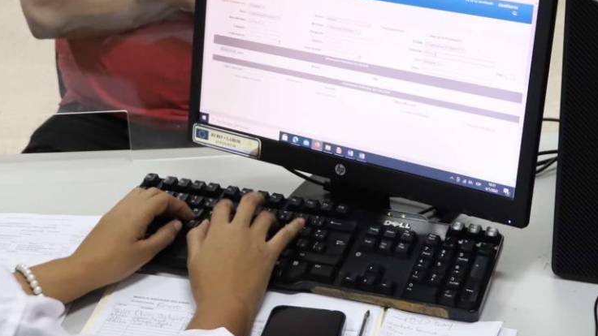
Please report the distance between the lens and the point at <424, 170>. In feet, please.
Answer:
4.3 ft
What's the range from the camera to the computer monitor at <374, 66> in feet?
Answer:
4.3 ft
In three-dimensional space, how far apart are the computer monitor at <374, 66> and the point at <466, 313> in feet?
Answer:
1.0 ft
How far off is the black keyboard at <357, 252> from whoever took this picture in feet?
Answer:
4.3 ft
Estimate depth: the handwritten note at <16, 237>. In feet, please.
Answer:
4.6 ft
